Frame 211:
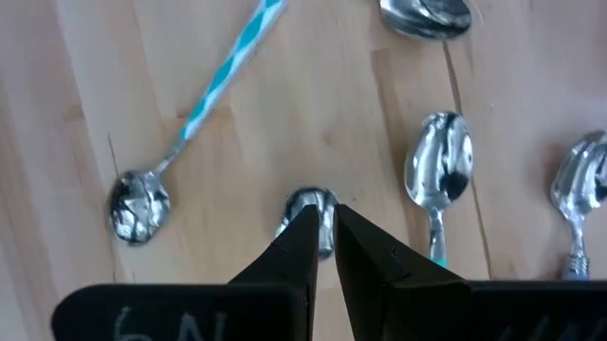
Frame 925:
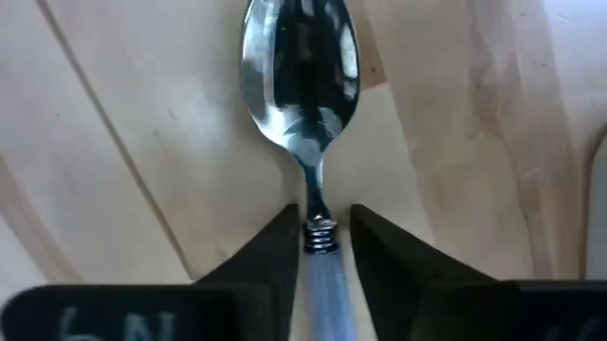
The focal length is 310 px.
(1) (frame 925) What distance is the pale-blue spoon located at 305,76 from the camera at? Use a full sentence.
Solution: The camera sees the pale-blue spoon located at 305,76 at a depth of 8.4 centimetres.
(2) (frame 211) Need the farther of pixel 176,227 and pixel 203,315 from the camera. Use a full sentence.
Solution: Of the pair pixel 176,227 and pixel 203,315, the one farther out is pixel 176,227.
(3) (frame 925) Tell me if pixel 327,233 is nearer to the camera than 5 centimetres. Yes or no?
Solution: No
